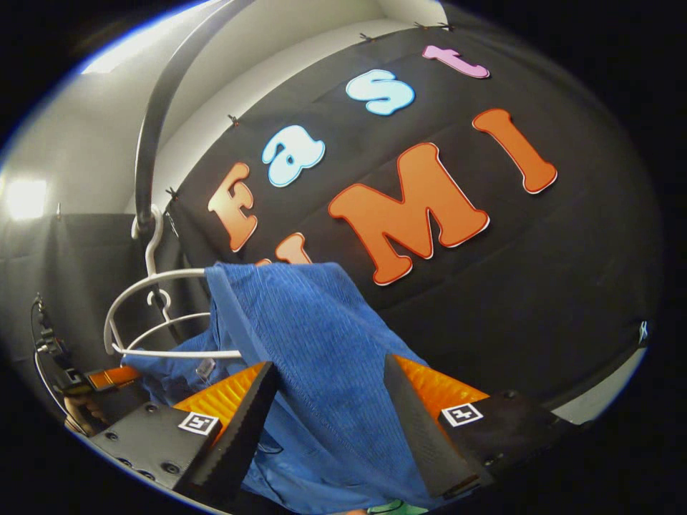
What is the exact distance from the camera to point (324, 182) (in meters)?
0.668

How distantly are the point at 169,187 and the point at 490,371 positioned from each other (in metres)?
1.791

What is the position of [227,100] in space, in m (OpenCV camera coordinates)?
(-0.596, -0.980, 0.828)

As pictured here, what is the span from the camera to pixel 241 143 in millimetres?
793

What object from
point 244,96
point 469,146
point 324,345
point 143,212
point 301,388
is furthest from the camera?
point 244,96

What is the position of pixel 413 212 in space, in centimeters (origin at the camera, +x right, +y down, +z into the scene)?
(18.9, -13.8, 58.4)

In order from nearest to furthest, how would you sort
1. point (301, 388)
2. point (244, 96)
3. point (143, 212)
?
point (301, 388)
point (143, 212)
point (244, 96)

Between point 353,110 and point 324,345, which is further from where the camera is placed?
point 353,110

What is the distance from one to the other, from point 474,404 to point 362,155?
68.6 cm

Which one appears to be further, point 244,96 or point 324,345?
point 244,96

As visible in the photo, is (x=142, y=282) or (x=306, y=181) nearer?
(x=142, y=282)

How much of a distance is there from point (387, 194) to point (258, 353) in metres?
0.567

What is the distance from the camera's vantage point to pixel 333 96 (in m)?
0.621

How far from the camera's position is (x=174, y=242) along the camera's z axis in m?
0.974

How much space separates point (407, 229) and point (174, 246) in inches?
44.11

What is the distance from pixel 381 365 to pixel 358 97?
2.675 ft

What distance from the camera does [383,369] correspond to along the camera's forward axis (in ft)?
0.466

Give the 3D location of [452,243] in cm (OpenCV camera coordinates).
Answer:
(29.1, -4.3, 55.8)

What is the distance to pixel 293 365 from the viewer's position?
0.136 m

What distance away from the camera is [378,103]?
0.562 m

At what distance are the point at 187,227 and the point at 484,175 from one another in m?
1.280

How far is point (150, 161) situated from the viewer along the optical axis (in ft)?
0.425

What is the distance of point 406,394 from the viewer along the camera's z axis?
0.097m
